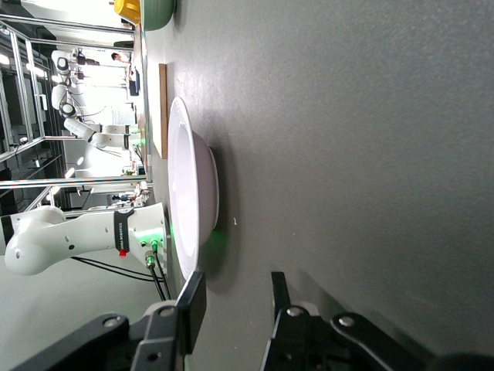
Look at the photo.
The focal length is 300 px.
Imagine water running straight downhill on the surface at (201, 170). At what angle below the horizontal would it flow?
32 deg
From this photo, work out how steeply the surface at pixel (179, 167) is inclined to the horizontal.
27 deg
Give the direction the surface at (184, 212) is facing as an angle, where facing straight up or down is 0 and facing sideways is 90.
23 deg
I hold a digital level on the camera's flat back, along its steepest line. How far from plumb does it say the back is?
21 deg
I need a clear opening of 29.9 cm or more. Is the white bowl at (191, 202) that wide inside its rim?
no
